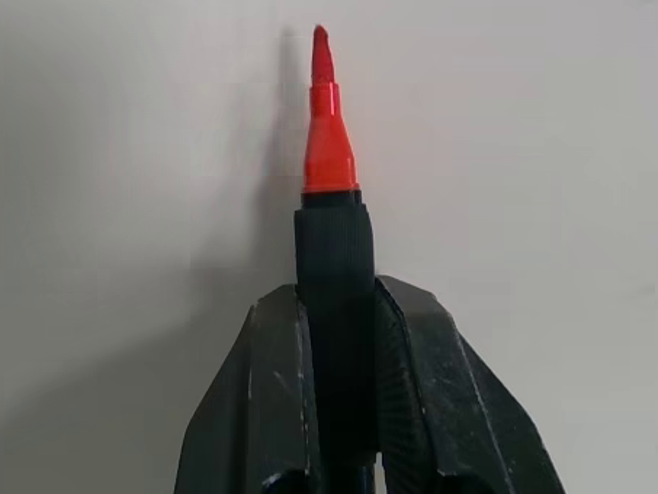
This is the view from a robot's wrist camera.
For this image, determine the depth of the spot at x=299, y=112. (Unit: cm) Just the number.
10.6

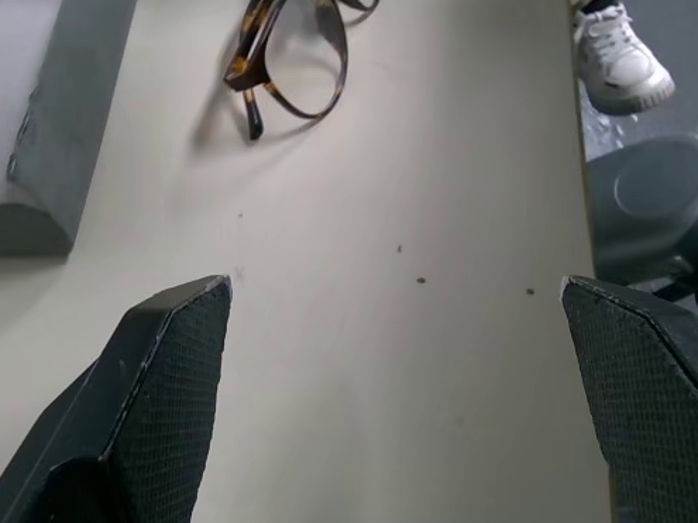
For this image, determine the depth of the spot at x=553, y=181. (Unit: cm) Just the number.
20.1

